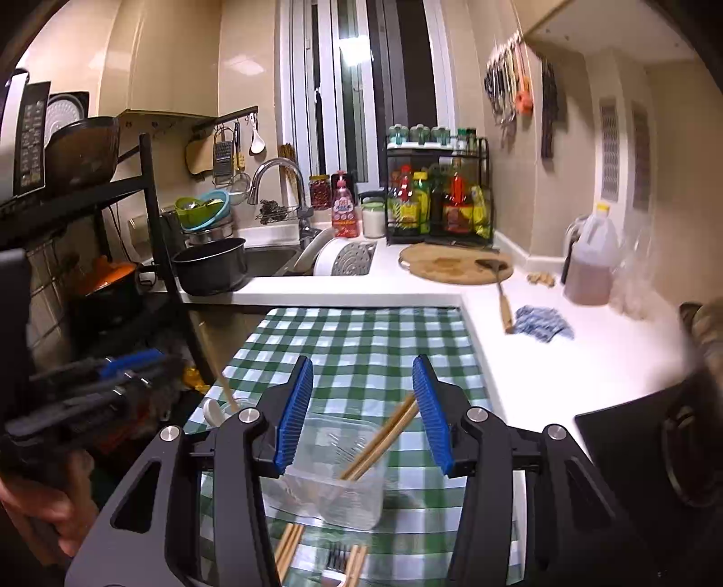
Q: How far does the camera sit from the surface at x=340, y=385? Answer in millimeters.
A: That's 453 mm.
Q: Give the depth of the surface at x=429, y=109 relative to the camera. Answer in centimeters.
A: Its depth is about 99.5 cm.
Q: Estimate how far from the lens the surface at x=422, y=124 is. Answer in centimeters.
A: Approximately 103.3 cm.
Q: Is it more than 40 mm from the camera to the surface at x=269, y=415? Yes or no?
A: Yes
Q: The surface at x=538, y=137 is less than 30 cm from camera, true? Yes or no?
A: No
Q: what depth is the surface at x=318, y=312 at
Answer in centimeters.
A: Close to 68.8 cm.
